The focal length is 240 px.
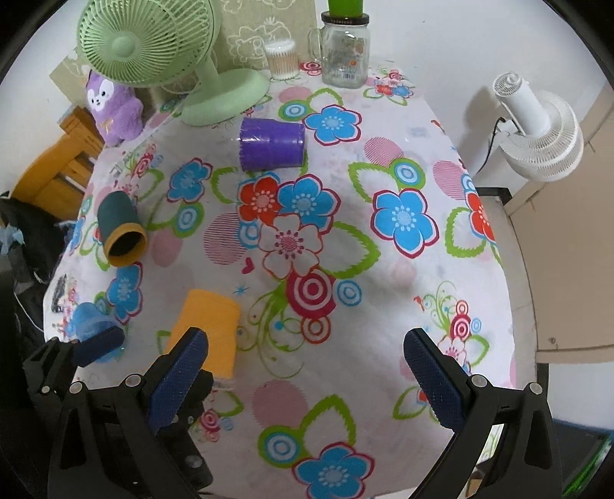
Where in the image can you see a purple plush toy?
[115, 111]

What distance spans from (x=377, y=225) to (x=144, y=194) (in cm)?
34.7

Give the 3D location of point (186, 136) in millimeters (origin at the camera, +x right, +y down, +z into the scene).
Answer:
(-205, -218, 328)

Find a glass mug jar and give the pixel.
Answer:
(345, 50)

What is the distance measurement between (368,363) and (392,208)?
170mm

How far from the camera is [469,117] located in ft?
1.649

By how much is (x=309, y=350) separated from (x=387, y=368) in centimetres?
8.0

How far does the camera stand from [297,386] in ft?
0.690

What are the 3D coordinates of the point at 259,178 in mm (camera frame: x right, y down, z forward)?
(-58, -106, 281)

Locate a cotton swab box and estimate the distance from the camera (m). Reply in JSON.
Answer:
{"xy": [282, 60], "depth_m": 0.306}

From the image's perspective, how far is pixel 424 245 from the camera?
0.236 m

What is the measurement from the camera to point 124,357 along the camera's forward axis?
0.233 metres

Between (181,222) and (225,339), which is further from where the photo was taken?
(181,222)

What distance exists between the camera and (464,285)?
0.717ft

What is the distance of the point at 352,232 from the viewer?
248mm

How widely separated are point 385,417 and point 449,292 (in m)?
0.147

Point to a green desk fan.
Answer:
(173,58)

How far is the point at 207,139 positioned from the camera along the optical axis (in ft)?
1.039

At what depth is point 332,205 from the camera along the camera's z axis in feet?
0.851

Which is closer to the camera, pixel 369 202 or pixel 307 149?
pixel 369 202

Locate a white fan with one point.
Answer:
(537, 131)
